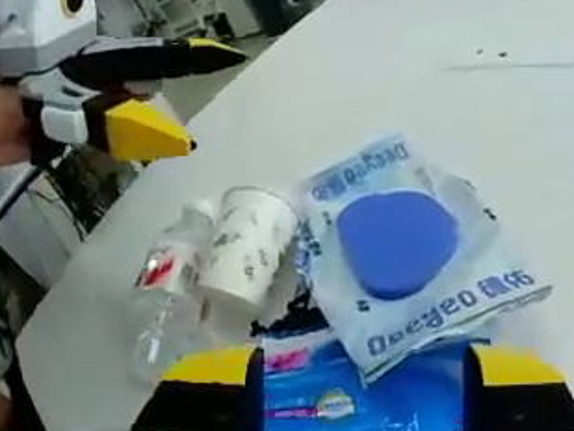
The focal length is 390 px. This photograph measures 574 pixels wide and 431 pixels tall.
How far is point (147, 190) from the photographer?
56.1 cm

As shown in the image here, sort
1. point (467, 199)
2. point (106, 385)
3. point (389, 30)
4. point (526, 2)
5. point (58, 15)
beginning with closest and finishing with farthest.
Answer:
point (58, 15)
point (467, 199)
point (106, 385)
point (526, 2)
point (389, 30)

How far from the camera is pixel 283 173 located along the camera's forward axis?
415 mm

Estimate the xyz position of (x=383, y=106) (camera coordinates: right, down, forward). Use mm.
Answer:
(106, -121, 415)

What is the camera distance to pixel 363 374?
16.8 centimetres

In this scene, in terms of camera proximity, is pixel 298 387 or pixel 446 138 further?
pixel 446 138

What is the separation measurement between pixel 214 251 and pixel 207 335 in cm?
7.9

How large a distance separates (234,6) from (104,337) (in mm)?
4348

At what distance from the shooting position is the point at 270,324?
0.872 ft

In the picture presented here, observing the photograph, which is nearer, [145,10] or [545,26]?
[545,26]

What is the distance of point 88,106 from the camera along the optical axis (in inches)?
6.64

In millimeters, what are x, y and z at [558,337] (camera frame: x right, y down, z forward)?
(145, 73, 172)

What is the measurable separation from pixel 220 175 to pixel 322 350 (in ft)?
1.012

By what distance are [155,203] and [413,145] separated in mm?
346

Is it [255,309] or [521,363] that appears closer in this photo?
[521,363]

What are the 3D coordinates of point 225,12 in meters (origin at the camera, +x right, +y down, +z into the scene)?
(-0.784, -2.303, 4.063)

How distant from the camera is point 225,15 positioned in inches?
162.63

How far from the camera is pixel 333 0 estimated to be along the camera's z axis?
2.886 ft

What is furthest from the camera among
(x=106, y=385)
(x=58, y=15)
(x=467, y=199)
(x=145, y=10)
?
(x=145, y=10)

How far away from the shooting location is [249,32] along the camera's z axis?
411.6 cm

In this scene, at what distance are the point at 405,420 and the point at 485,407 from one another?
0.113 meters

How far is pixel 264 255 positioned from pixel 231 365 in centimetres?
18.2

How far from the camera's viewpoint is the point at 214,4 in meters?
4.062
